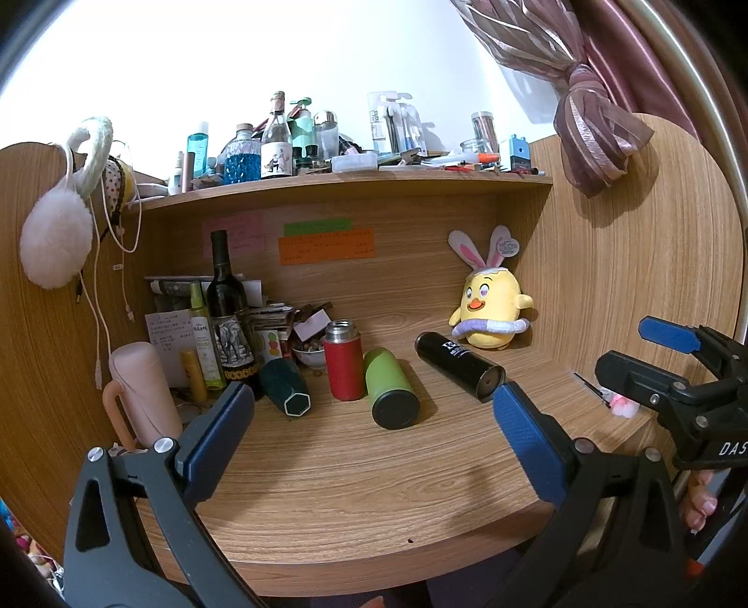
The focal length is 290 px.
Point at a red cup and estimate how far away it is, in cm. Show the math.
Pixel: (344, 367)
Opposite edges: (325, 362), (363, 358)
Size in the image = √((363 - 325)² + (362 - 358)²) = 38 px
Actual size ≈ 6.1 cm
Distance from the camera = focal length × actual size / size in the image = 290 × 6.1 / 38 = 46.6 cm
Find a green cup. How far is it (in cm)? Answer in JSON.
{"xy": [391, 395], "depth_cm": 36.5}
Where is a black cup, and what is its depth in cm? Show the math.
Pixel: (461, 365)
Opposite edges: (447, 378), (468, 349)
Size in the image = √((468 - 447)² + (378 - 349)²) = 36 px
Actual size ≈ 6.1 cm
Distance from the camera = focal length × actual size / size in the image = 290 × 6.1 / 36 = 49.1 cm
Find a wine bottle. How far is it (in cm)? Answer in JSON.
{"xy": [228, 314], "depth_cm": 41.8}
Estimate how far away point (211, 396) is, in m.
0.46
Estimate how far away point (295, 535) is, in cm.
20.5
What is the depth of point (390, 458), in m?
0.32
